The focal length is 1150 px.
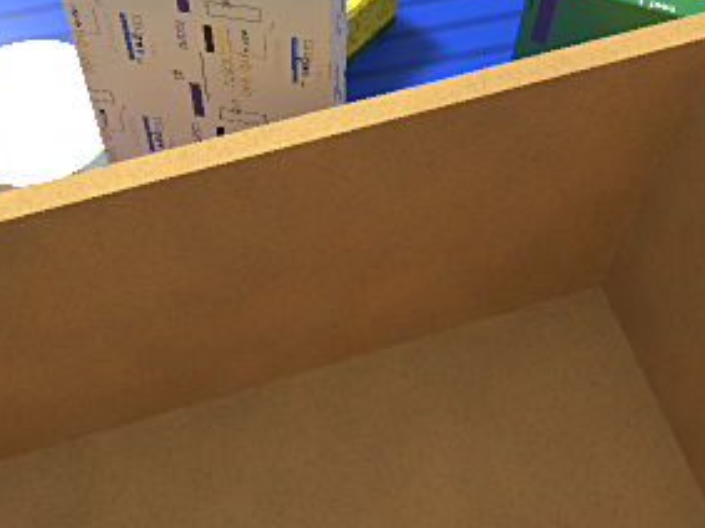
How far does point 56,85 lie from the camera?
1.650ft

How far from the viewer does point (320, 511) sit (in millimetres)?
449

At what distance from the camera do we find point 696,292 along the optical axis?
1.359 feet

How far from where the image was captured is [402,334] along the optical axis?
0.476 meters

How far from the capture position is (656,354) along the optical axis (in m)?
0.463

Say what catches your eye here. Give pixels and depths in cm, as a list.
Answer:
- can (18, 120): 49.3 cm

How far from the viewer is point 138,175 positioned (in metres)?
0.323

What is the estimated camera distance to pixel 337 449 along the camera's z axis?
461 millimetres
